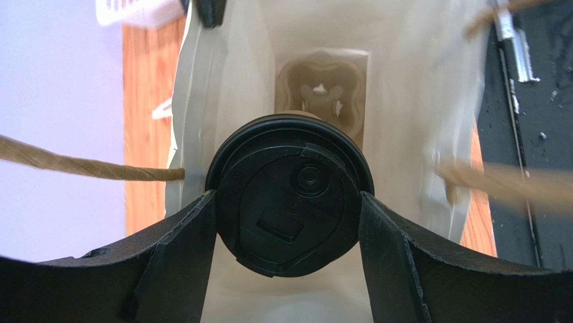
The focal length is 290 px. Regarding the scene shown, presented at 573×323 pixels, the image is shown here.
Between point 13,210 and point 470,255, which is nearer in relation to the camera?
point 470,255

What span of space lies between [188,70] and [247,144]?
43 millimetres

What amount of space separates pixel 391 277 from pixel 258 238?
6.8 centimetres

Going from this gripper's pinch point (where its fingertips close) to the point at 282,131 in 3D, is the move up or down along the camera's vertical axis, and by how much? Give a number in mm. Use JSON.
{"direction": "up", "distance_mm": 35}

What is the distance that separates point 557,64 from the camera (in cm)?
31.6

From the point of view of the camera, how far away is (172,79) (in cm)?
62.0

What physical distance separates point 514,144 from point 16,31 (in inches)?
32.39

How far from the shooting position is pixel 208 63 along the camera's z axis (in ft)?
0.49

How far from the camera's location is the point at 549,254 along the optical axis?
1.019 feet

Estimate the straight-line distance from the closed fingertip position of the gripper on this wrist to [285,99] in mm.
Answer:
184

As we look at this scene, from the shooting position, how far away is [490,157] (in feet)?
1.14

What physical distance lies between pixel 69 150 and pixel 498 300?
0.72m

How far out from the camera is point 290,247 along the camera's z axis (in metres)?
0.15

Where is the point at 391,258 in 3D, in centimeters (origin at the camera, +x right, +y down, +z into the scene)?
(3.4, 3.2, 9.7)

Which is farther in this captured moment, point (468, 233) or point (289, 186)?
point (468, 233)

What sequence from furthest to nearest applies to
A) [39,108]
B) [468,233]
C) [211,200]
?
[39,108] → [468,233] → [211,200]

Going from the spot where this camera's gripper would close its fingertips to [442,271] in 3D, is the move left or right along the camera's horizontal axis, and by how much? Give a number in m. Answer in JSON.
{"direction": "right", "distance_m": 0.035}

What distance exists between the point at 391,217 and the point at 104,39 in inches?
31.66

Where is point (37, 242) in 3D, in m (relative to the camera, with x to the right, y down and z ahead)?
(-0.459, 0.142, 0.521)

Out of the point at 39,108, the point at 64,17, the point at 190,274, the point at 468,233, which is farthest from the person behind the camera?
the point at 64,17

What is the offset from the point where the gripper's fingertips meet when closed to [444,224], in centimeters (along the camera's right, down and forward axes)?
(8.7, 1.5, 1.3)

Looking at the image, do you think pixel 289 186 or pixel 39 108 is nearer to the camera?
pixel 289 186

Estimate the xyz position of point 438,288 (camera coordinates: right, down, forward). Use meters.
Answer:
(0.035, 0.029, 0.068)

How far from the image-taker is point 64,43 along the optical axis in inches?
23.64

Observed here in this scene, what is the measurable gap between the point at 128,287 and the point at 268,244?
86 mm

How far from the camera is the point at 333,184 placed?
0.444 feet

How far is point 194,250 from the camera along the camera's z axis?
0.351 feet
